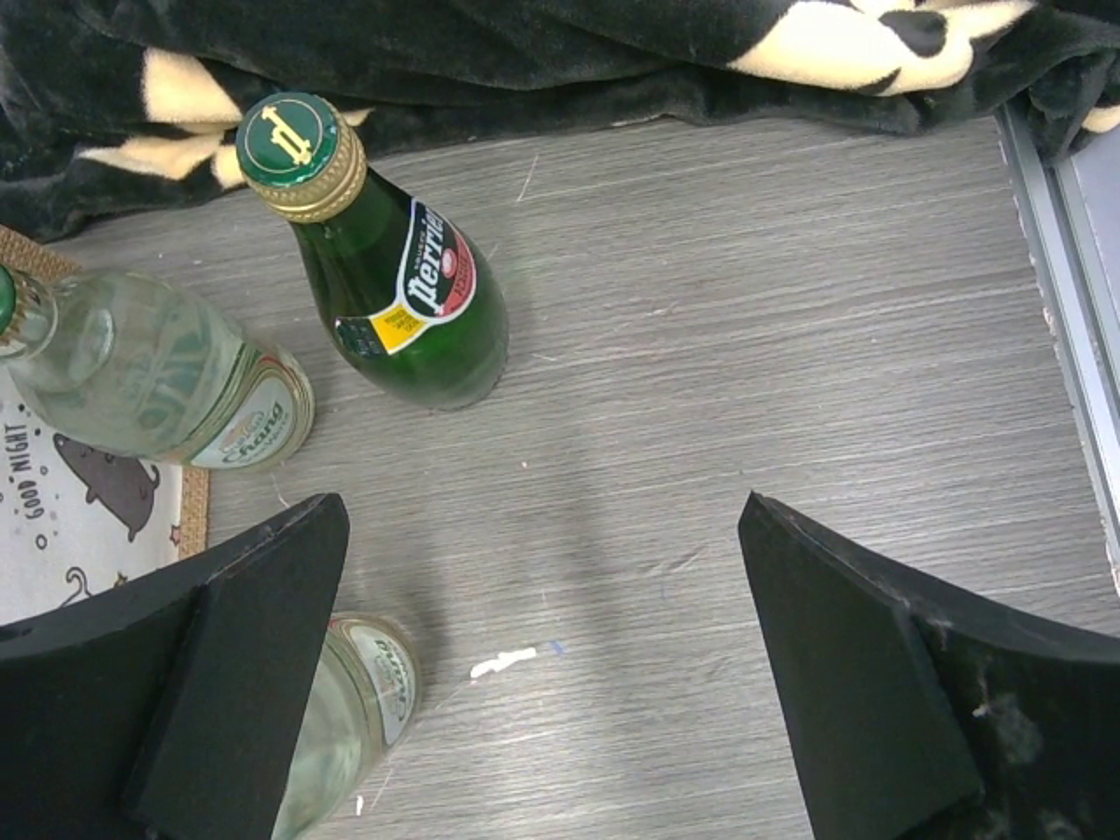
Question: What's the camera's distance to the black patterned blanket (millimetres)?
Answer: 323

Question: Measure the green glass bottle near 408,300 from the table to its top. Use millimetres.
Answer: 187

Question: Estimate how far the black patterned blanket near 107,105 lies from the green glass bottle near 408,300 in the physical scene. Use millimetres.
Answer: 227

